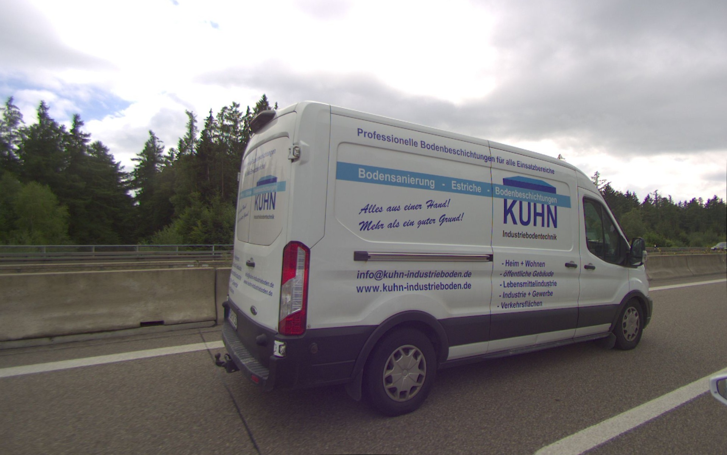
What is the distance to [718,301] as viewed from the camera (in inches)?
336

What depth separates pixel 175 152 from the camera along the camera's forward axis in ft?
7.36

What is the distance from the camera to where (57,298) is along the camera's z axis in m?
1.91

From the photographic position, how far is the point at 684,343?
5182 mm

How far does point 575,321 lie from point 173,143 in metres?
6.63

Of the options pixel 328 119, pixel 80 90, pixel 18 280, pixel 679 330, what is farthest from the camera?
pixel 679 330

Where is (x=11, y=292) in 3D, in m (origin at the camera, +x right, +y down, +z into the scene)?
(-1.74, 0.29, 1.83)

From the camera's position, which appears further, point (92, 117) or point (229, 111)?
point (229, 111)

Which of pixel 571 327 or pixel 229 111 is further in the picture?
pixel 571 327

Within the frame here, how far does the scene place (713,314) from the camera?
713 centimetres

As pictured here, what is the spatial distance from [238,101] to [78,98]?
0.84m

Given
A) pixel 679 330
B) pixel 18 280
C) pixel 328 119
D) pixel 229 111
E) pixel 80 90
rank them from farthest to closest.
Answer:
1. pixel 679 330
2. pixel 328 119
3. pixel 229 111
4. pixel 80 90
5. pixel 18 280

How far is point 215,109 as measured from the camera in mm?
2337

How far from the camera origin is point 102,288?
2013mm

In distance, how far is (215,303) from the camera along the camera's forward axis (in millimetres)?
2311

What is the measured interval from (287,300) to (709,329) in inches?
277

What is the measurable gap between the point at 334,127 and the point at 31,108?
1.73 metres

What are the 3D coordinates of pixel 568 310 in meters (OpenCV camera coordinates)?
(3.92, 1.49, 7.23)

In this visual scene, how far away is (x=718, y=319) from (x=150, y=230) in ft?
29.6

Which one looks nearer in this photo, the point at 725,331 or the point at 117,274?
the point at 117,274

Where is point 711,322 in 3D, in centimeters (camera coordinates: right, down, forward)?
(608, 155, 657)

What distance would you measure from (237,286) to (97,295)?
73 centimetres

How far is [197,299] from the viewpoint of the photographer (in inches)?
89.0
